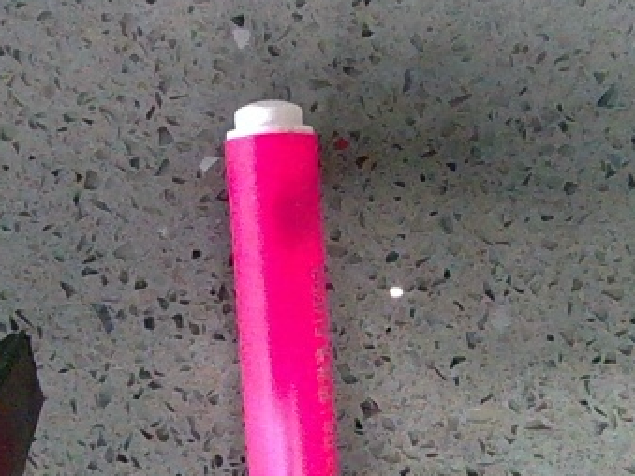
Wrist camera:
[request] What's the hand-relative offset to the pink pen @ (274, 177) (centimetres)? Reply in plain English.
[reply] Should be 0.8 cm left, 1.2 cm up and 2.9 cm forward.
